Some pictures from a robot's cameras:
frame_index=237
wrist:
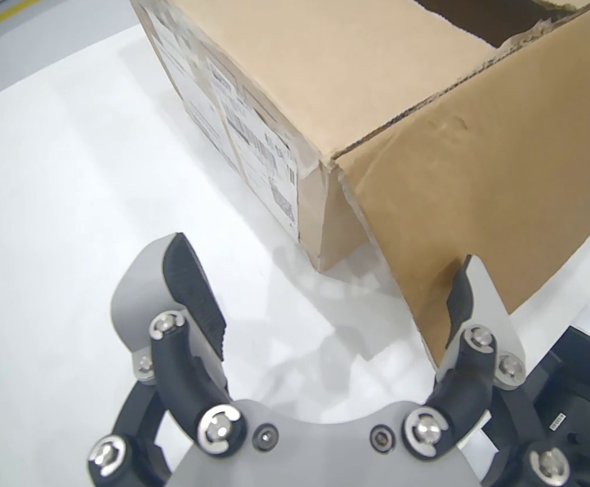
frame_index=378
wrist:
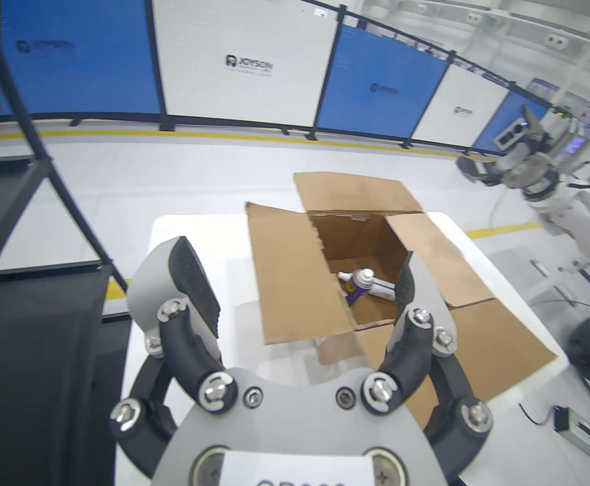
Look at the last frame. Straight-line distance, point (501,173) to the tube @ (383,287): 0.301 metres.
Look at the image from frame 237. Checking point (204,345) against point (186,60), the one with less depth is point (204,345).
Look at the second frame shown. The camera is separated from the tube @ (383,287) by 0.490 metres.
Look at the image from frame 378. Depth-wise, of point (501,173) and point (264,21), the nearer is point (501,173).
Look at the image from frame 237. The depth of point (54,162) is 0.298 metres.
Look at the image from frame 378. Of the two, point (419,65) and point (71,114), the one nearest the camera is point (71,114).
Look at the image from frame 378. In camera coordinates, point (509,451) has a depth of 0.359 metres.
